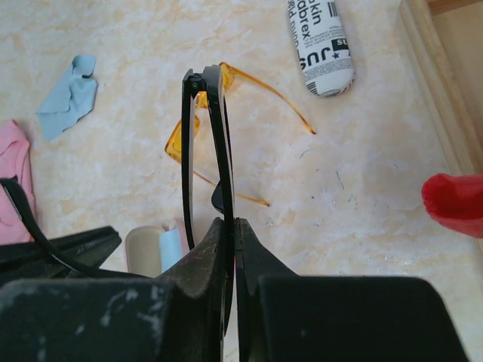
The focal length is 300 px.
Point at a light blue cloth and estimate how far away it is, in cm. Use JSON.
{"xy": [71, 98], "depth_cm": 50.2}
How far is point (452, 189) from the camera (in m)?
0.21
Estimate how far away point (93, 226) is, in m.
0.45
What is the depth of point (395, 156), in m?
0.35
